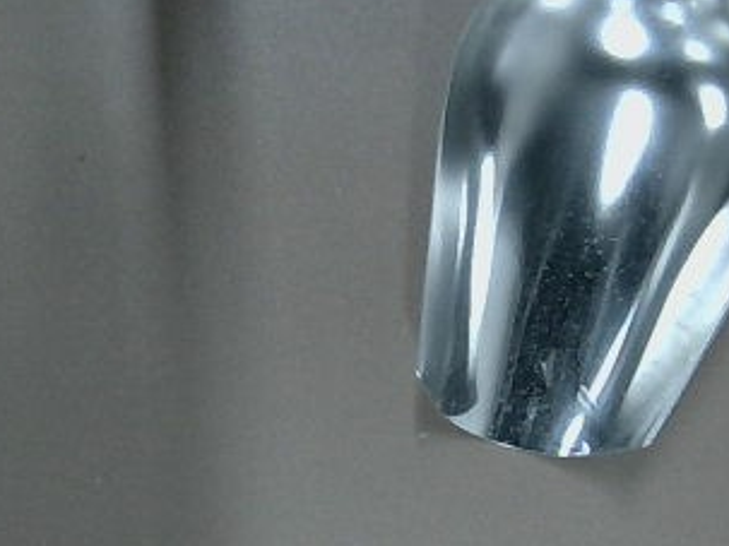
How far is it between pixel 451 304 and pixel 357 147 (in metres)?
0.06

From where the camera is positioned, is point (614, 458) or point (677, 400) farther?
point (614, 458)

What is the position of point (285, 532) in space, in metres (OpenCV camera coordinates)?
(-0.024, 0.077, 0.326)

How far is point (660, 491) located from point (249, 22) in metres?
0.18

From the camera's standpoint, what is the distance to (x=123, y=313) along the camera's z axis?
0.33 metres

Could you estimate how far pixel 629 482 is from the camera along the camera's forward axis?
1.083 ft

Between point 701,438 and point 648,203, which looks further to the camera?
point 701,438

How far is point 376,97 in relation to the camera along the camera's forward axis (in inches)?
13.29

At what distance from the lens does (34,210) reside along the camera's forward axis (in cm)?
33.1

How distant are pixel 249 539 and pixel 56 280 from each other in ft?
0.32

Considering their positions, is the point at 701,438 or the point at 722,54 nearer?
the point at 722,54

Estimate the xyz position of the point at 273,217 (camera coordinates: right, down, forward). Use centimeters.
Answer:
(-2.7, -1.6, 33.3)

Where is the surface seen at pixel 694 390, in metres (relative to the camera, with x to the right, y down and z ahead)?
(0.098, 0.035, 0.333)

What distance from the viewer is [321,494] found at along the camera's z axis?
1.073ft

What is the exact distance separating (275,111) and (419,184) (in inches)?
1.89

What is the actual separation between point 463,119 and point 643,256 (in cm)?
6.2

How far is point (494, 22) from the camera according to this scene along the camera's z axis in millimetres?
304

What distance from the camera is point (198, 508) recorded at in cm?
32.6

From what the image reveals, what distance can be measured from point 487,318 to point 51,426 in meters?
0.13

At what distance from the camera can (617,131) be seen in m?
0.31

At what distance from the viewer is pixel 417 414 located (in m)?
0.33
